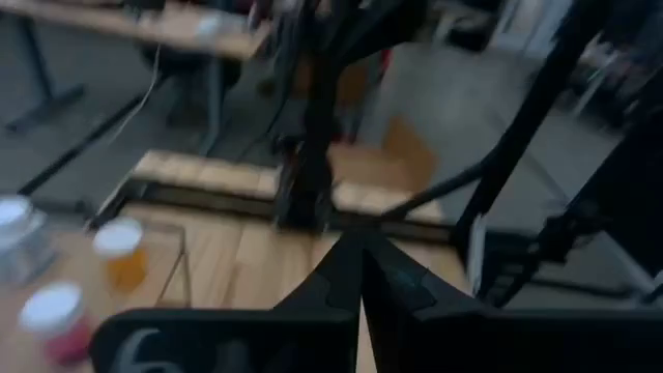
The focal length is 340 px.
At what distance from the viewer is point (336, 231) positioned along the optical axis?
0.742 meters

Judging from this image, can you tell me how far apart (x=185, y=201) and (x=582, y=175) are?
388.0cm

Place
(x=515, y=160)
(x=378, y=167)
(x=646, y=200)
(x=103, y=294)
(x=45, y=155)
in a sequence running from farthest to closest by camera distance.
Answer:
1. (x=646, y=200)
2. (x=45, y=155)
3. (x=378, y=167)
4. (x=515, y=160)
5. (x=103, y=294)

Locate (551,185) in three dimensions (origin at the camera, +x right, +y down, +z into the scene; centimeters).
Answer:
(199.2, -3.2, 304.1)

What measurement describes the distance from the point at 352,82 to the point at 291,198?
6.317 ft

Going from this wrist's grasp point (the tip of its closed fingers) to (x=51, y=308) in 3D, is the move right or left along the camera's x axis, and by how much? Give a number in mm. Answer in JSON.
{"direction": "left", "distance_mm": 244}

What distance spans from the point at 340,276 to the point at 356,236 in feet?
0.090

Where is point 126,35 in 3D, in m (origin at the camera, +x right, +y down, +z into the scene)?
(-1.114, -0.828, 1.789)

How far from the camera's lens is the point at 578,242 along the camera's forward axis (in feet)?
2.539

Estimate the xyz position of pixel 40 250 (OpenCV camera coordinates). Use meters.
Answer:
(-0.325, 0.067, 0.368)

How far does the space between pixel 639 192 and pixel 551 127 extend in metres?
2.299

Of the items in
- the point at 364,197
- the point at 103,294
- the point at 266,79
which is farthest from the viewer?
the point at 266,79

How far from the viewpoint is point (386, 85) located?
4.199 m

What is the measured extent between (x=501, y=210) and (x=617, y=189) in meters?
0.832

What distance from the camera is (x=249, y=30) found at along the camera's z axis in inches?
86.26

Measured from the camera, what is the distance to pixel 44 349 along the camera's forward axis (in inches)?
12.47

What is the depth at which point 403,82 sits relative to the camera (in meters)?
4.461

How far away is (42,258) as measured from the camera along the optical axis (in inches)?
14.66

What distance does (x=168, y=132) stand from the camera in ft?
8.274

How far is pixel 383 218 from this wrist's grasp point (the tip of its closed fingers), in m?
0.623

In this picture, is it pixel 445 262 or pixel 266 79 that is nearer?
pixel 445 262

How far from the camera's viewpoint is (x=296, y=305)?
2.40 inches

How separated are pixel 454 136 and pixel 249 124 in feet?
6.541

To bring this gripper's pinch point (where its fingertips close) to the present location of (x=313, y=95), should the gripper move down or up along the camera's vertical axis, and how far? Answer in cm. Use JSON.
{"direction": "up", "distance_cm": 17.2}

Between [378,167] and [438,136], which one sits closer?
[378,167]

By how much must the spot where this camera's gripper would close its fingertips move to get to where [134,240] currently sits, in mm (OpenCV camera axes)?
(-225, 36, 249)

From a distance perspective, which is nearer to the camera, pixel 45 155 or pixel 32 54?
pixel 45 155
